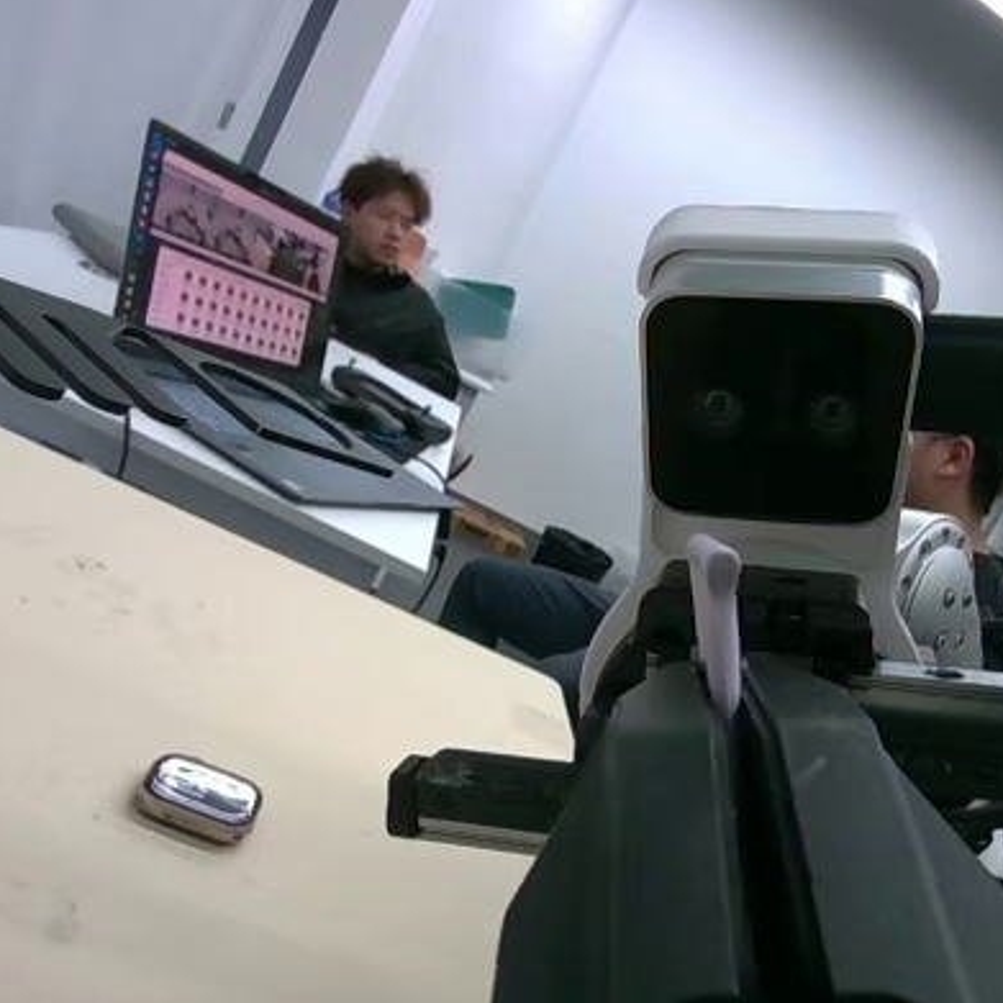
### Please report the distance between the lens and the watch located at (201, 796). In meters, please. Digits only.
0.357

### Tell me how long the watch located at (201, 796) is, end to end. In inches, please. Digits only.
1.6

